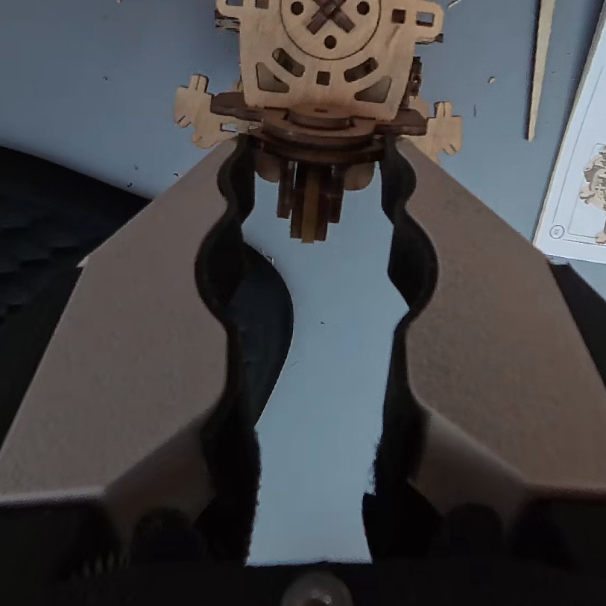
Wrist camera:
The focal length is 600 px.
Q1. In terms of distance to the camera, which is greater: point [273, 443] or point [192, 288]? Tell me briefly.
A1. Point [273, 443], by depth.

Q2. Estimate depth: point [177, 551]. Tell me briefly.
A2. That's 6.4 cm.

Q3. From where this photo was taken, how far away is point [98, 73]? Tell me briefly.
A3. Approximately 23.4 cm.

Q4. How far is point [273, 443] from point [177, 551]? Tell me briefly.
A4. About 25.6 cm.

